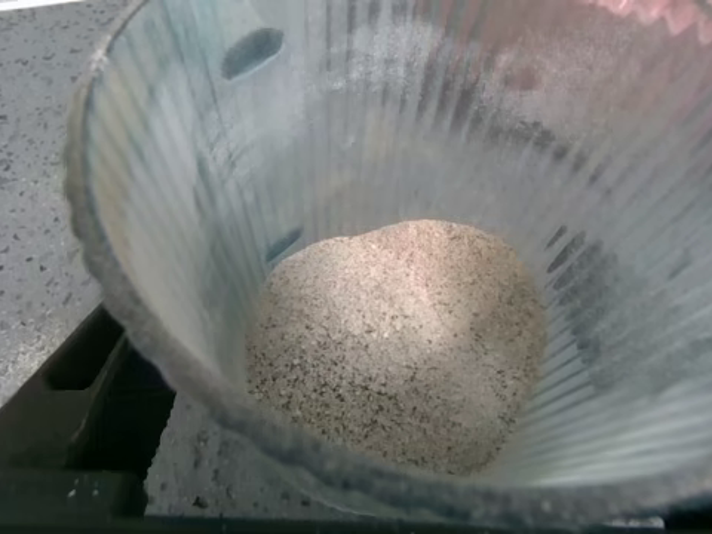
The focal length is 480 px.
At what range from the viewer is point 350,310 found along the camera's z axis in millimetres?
150

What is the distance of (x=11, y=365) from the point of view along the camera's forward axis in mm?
138

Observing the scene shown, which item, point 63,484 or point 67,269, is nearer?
point 63,484

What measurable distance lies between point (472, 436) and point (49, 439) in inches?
4.15

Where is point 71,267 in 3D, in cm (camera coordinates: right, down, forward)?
(-9.5, 0.0, 15.6)

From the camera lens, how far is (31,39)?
21.4cm

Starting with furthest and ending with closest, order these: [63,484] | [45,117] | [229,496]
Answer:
[45,117]
[229,496]
[63,484]

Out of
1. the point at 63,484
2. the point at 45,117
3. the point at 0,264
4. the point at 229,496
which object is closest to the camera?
the point at 63,484

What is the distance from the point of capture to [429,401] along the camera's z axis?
139 mm

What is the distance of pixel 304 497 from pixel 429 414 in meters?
0.041

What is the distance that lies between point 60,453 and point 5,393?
93 millimetres

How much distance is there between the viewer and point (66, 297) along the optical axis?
15.0 cm

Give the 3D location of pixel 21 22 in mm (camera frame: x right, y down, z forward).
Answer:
(-158, -115, 218)

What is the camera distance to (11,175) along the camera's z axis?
173 mm

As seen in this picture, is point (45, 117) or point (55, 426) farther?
point (45, 117)

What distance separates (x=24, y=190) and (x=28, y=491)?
0.491ft

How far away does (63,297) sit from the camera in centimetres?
15.0

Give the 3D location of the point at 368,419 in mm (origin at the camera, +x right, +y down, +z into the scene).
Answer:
(3, 43, 136)

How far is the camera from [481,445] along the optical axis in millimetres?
134

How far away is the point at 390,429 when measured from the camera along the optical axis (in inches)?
5.33

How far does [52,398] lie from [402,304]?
0.333 feet

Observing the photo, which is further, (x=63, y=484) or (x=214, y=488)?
(x=214, y=488)

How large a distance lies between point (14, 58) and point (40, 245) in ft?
0.352
